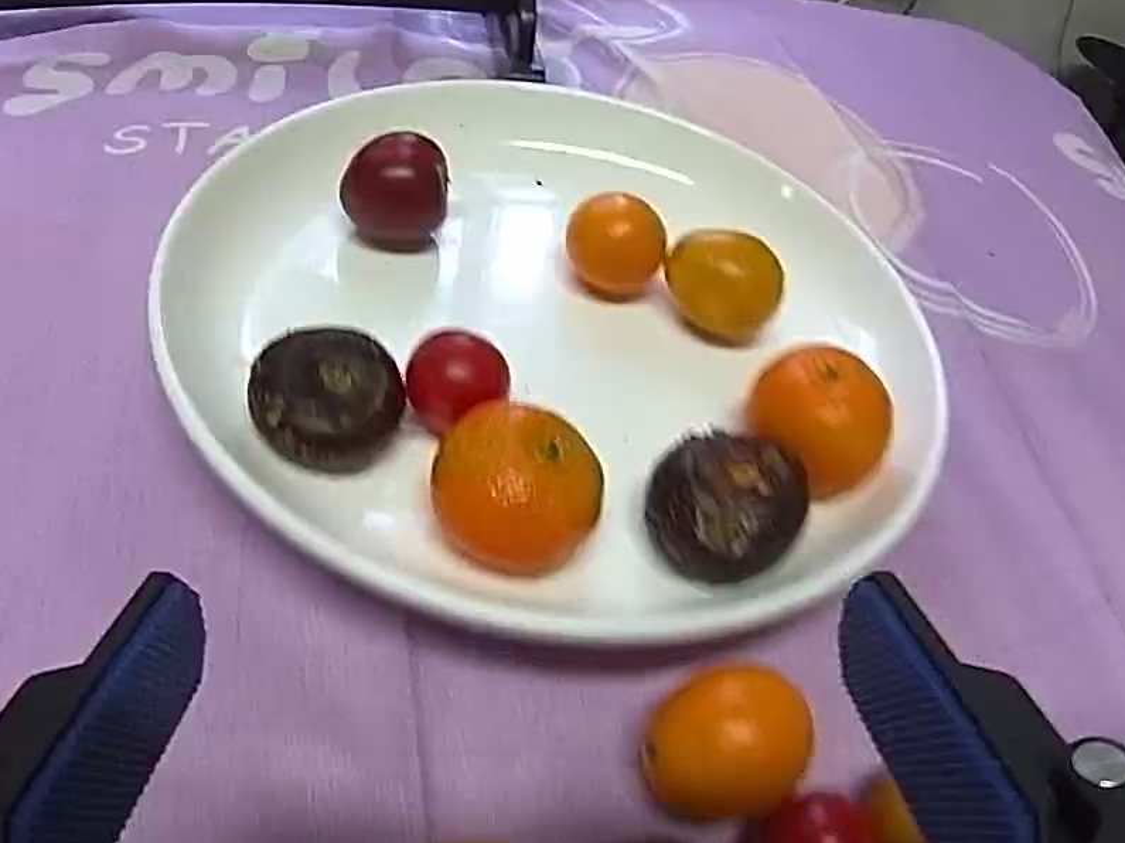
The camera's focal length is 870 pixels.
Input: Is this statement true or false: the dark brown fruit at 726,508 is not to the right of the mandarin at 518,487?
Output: False
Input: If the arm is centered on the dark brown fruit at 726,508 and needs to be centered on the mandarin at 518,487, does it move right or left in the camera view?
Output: Left
